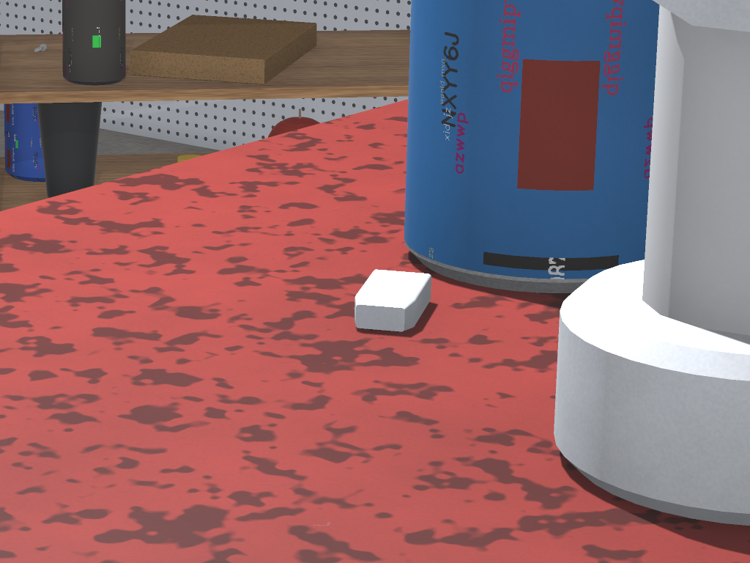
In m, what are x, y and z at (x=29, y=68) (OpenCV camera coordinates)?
(-0.372, -0.229, 2.677)

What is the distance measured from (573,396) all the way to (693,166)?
0.053 m

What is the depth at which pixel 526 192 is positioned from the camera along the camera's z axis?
626mm

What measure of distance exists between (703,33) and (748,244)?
0.138 feet

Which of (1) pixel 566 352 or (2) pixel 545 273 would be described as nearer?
(1) pixel 566 352

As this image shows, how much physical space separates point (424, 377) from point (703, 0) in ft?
0.451

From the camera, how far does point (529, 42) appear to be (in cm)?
61.6

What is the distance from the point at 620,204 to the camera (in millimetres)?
631

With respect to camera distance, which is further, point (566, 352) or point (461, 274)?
point (461, 274)

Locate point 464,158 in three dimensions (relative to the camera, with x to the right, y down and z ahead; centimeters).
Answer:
(2.3, -3.1, 63.1)

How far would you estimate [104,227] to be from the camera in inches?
27.08

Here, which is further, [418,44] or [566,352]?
[418,44]

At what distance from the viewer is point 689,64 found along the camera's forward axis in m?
0.484

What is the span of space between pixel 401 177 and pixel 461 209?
118 mm

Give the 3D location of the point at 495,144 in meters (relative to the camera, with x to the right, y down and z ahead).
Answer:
(0.030, -0.034, 0.626)

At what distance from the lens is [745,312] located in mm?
488

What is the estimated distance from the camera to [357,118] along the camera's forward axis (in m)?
0.830

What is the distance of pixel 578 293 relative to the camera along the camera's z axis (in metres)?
0.516

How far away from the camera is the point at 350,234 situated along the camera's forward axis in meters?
0.688

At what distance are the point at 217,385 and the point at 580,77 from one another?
128 millimetres

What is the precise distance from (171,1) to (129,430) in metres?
3.760
